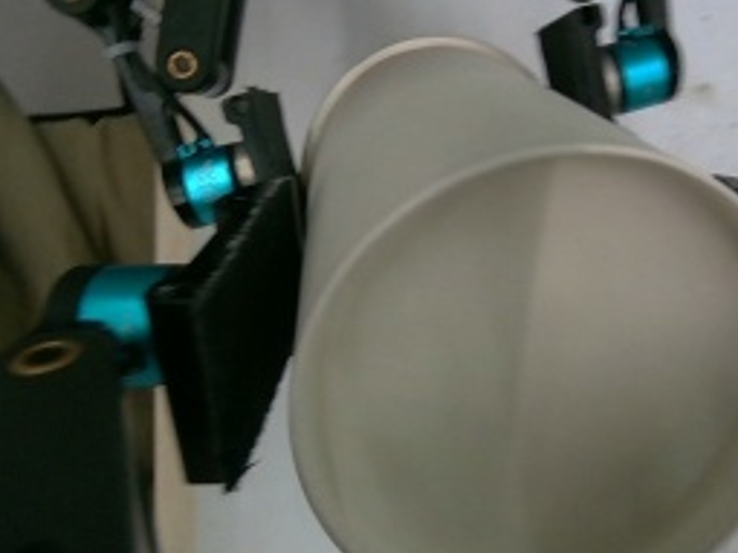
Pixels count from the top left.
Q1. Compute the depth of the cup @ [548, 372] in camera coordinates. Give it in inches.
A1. approx. 3.1 in

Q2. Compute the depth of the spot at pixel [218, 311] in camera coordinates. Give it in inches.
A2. approx. 3.1 in

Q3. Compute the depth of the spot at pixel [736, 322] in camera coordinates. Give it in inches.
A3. approx. 2.9 in

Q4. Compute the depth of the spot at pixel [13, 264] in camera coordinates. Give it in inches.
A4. approx. 12.7 in

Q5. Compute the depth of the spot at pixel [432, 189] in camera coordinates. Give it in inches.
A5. approx. 2.6 in

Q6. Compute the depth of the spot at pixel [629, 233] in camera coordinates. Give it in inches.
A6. approx. 2.8 in

